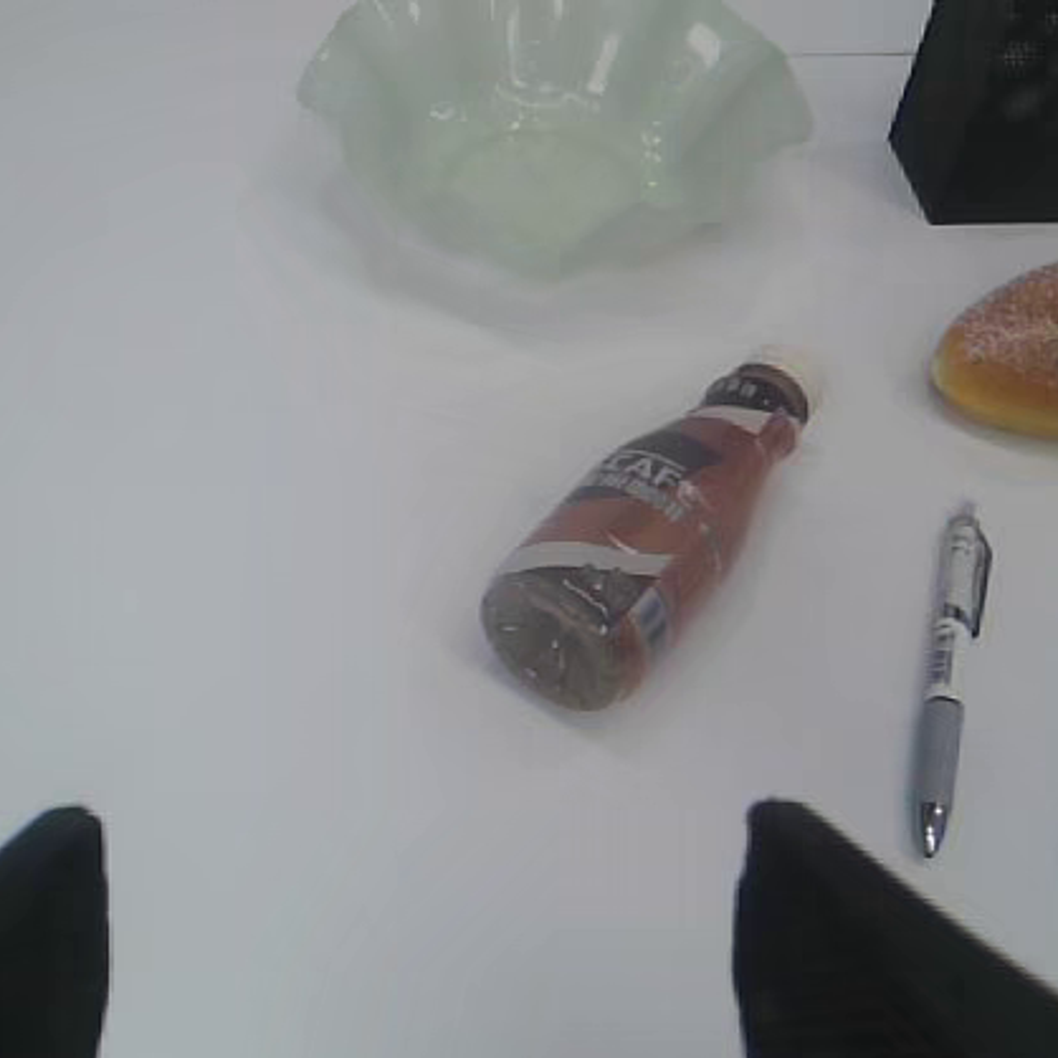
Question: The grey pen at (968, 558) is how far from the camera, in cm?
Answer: 44.3 cm or so.

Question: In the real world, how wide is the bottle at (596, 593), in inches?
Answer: 2.1 in, roughly.

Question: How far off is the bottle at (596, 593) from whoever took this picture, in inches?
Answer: I'd estimate 14.7 in.

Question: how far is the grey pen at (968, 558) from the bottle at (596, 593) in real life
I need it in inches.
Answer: It comes to 6.2 in.

